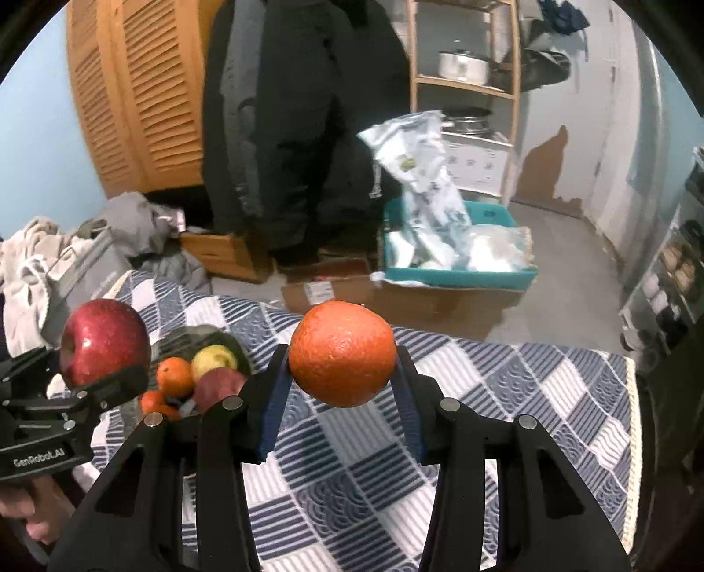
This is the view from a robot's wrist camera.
Which is farther away in this picture, the darker red fruit @ column 218, row 387 or the table @ column 505, row 396?
Answer: The table.
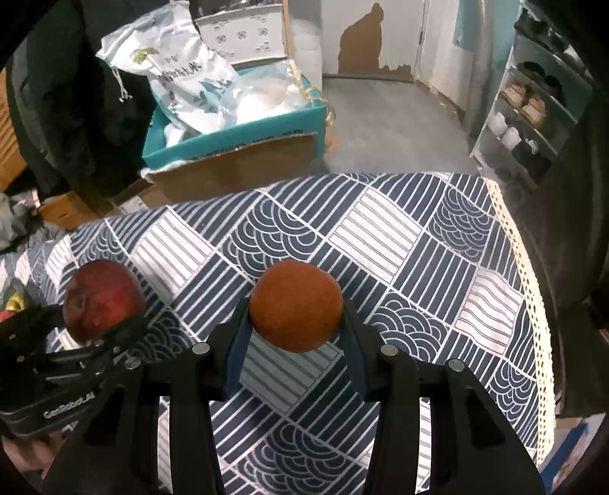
Which is farther away in this picture, point column 231, row 174 or the apple @ column 103, row 297?
Answer: Point column 231, row 174.
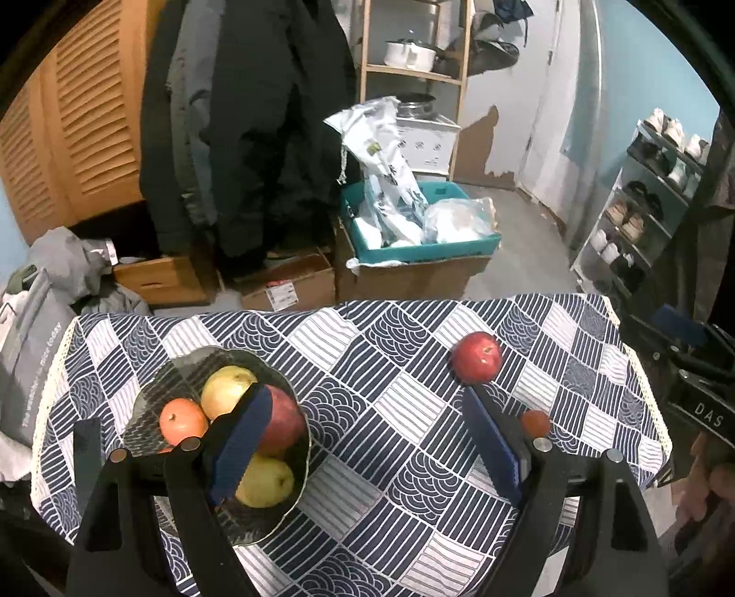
Which is farther away in this picture, the small orange @ column 535, row 423 or the teal crate @ column 427, row 248?
Answer: The teal crate.
